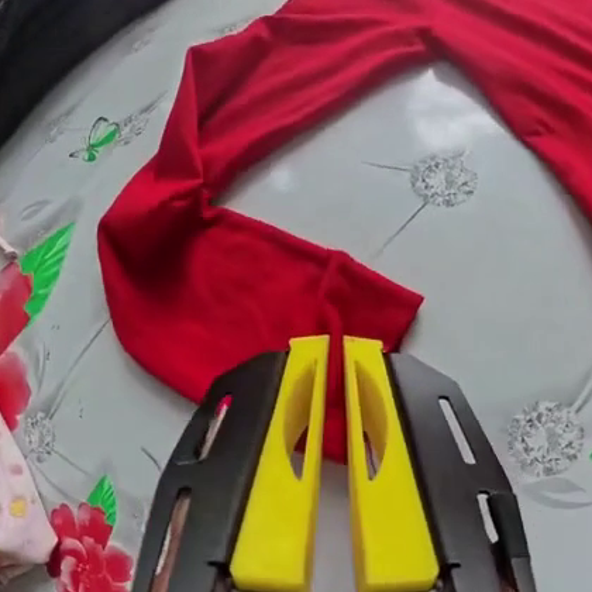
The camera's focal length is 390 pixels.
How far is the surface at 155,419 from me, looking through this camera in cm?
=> It's about 18.3 cm away.
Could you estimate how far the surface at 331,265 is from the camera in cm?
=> About 17.7 cm.
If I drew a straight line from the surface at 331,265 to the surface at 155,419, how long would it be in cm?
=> That's roughly 11.3 cm.
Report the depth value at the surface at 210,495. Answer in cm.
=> Around 7.1 cm.
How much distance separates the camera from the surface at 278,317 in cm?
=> It's about 18.6 cm away.
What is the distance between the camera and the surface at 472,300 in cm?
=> The surface at 472,300 sits about 15.3 cm away.
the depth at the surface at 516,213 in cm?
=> I'd say 15.9 cm.
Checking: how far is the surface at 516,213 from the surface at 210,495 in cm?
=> About 16.5 cm, straight-line.
